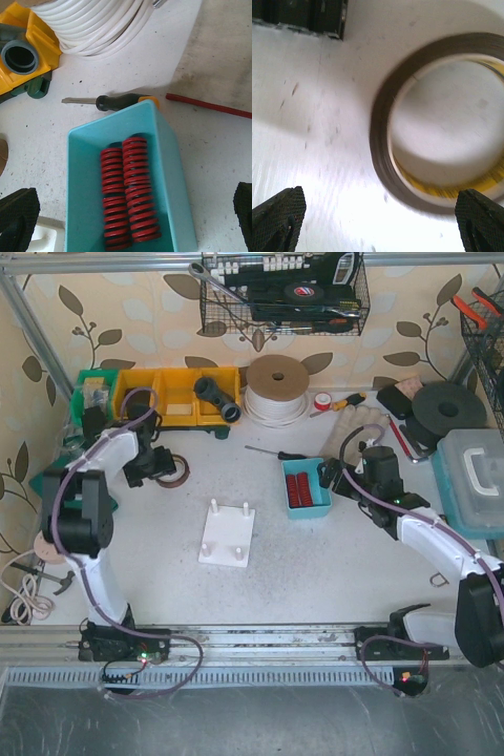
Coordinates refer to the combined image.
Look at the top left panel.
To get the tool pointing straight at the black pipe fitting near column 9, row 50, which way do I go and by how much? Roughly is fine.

Shift it 212 mm left and 32 mm up.

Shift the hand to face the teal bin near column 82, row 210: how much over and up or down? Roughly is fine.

52 mm left and 100 mm down, then it's aligned.

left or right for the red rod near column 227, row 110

My answer: right.

